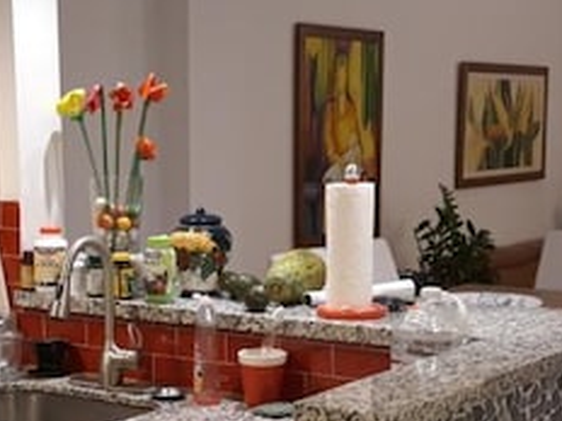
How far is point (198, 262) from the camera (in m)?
3.305
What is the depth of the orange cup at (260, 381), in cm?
290.8
